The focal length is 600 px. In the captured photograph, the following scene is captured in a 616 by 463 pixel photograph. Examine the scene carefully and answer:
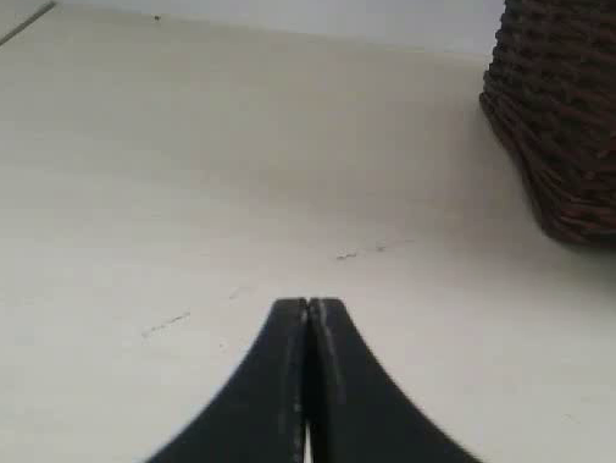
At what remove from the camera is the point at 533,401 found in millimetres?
316

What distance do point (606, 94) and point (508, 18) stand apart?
0.505 feet

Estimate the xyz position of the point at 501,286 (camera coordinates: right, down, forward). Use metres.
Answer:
(0.120, 0.033, 0.376)

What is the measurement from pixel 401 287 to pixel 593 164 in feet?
0.499

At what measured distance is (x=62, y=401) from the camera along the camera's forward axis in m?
0.294

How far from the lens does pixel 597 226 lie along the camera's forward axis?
0.395 meters

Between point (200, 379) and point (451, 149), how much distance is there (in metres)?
0.292

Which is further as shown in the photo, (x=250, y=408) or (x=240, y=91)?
(x=240, y=91)

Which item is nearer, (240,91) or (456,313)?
(456,313)

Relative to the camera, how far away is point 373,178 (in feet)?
1.496

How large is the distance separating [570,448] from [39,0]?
673mm

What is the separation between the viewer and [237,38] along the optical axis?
2.089 feet

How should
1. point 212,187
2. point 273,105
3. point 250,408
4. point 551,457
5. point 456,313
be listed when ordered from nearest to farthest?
point 250,408
point 551,457
point 456,313
point 212,187
point 273,105

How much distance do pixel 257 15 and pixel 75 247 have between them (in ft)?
1.259

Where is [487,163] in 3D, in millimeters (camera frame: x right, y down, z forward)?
(145, -55, 484)

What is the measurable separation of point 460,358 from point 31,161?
32.4cm

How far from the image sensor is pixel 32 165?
432mm

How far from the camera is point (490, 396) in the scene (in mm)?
316

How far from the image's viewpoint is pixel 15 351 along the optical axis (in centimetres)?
31.3

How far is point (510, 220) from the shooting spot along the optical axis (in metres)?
0.429

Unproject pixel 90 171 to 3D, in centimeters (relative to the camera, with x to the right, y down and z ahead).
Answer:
(-15.7, -4.3, 43.3)

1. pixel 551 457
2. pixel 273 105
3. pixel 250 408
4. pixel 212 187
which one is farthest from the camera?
pixel 273 105

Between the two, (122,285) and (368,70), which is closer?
(122,285)
